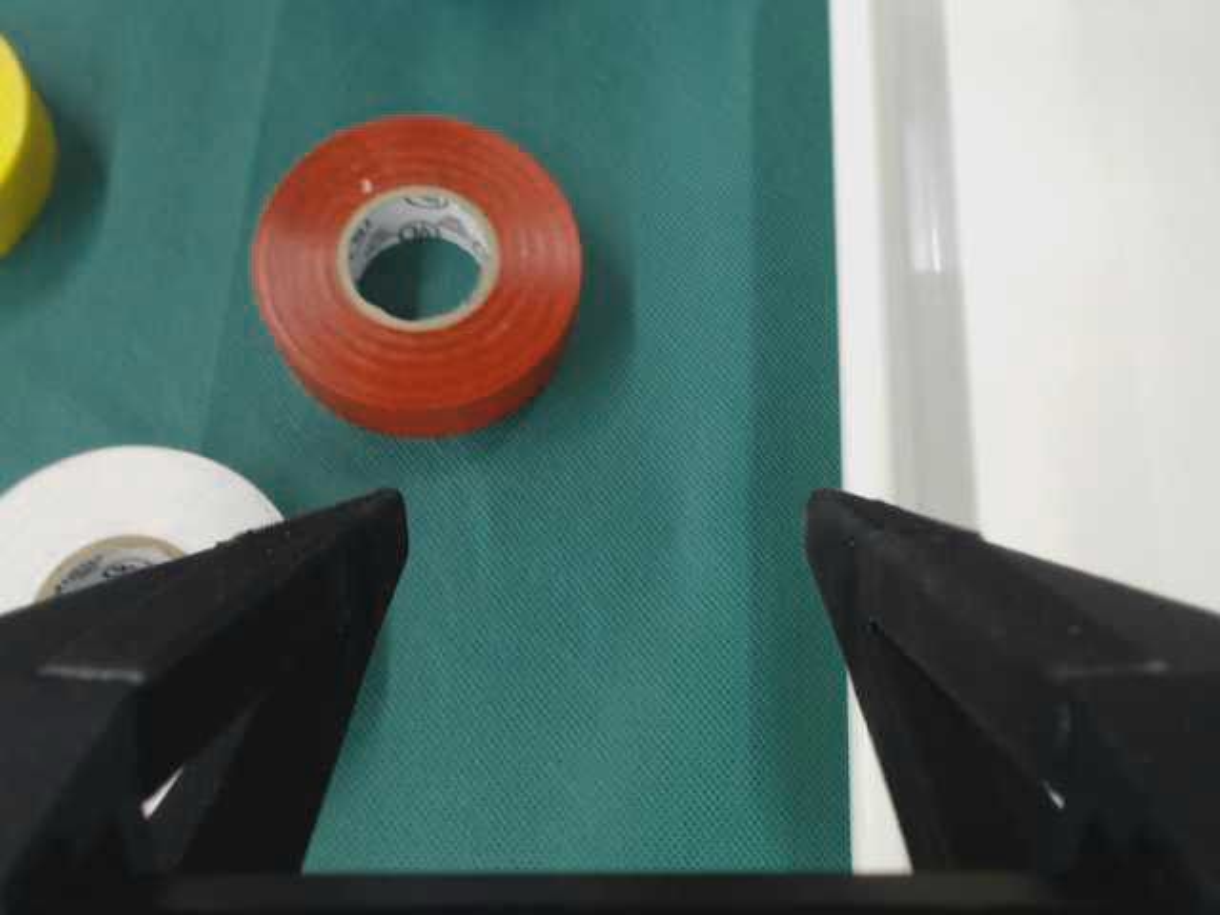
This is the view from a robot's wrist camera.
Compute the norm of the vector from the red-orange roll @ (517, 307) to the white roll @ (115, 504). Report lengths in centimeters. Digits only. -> 9.5
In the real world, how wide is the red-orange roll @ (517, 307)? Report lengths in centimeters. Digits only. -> 7.3
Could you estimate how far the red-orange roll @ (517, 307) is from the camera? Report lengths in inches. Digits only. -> 10.9
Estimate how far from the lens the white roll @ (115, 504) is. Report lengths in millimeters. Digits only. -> 255
